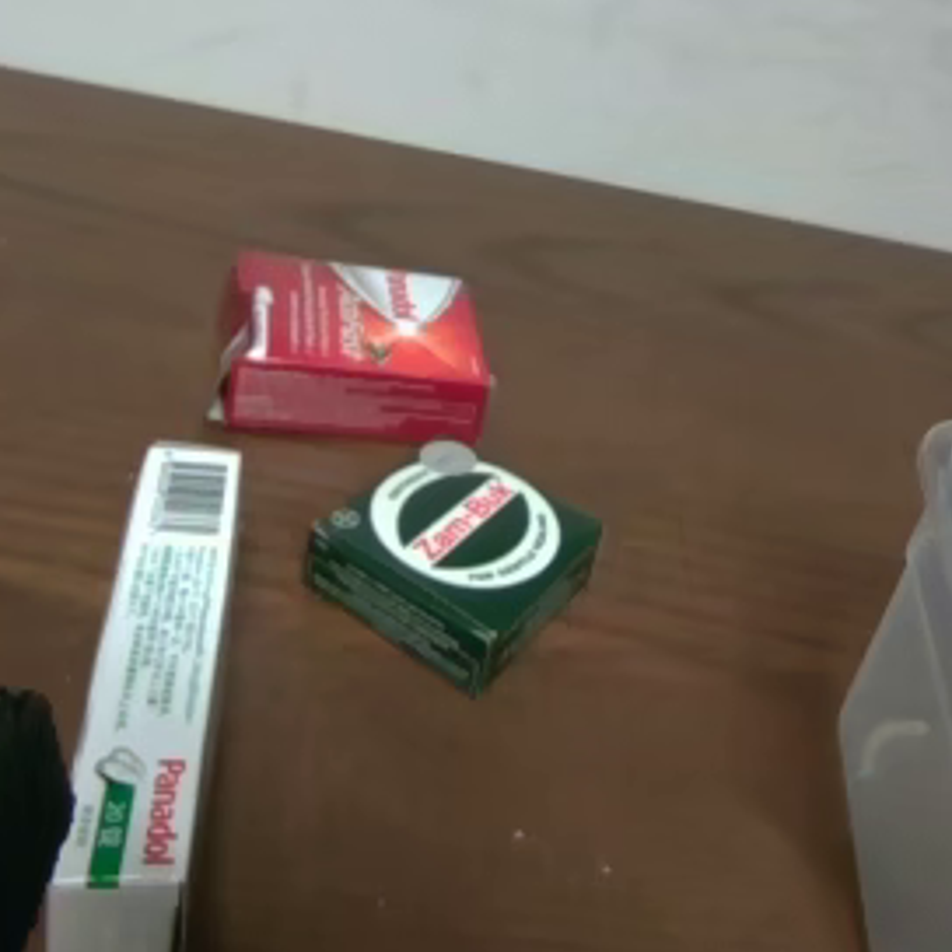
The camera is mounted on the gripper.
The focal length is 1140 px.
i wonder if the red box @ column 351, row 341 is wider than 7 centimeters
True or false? True.
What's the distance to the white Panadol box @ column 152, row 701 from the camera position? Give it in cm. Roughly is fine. 23 centimeters.
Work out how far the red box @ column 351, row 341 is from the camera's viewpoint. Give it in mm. 385 millimeters.
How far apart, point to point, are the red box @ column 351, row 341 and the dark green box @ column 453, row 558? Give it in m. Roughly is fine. 0.10 meters.
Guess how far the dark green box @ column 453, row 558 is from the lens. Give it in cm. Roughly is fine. 32 centimeters.
